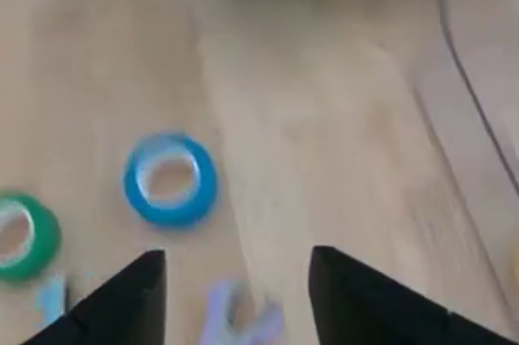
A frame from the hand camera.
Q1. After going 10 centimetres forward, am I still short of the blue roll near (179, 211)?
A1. yes

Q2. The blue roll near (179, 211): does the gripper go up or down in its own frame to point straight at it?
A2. down

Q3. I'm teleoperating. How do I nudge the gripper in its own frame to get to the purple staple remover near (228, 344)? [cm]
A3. right: 1.3 centimetres; down: 14.4 centimetres; forward: 15.9 centimetres

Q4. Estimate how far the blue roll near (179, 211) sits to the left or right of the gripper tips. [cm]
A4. left: 1.7 centimetres

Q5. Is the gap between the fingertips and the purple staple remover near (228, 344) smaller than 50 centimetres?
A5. yes

